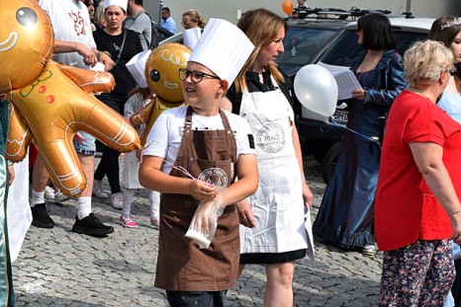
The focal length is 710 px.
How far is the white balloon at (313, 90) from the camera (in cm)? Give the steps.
Endpoints: (317, 64), (317, 113)
Physical span ≈ 30.6 cm
Span in pixels = 113 - 64 = 49 px
Depth = focal length · physical span / span in pixels = 710 · 30.6 / 49 = 443.4 cm
